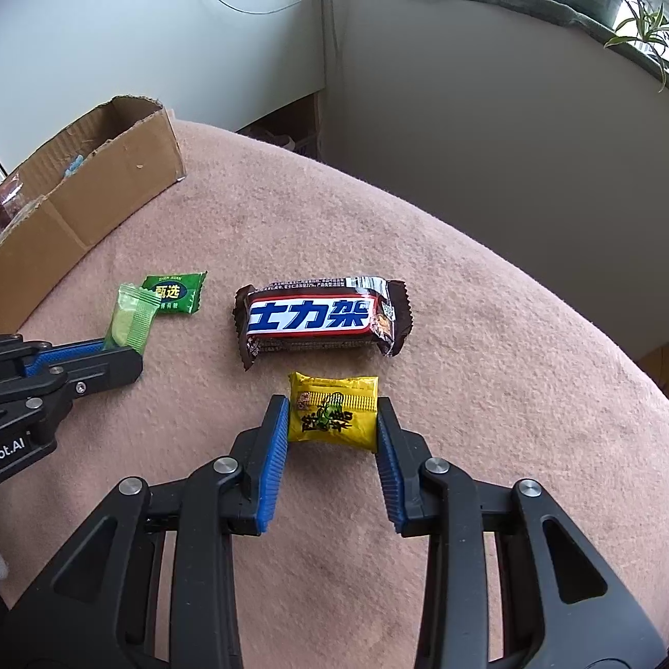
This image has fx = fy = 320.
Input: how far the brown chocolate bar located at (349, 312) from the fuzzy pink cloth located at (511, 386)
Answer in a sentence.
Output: That's roughly 86 mm.
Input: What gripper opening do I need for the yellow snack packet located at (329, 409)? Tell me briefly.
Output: Looks like 31 mm.
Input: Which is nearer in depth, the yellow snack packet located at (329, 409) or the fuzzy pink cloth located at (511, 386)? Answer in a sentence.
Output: The yellow snack packet is closer.
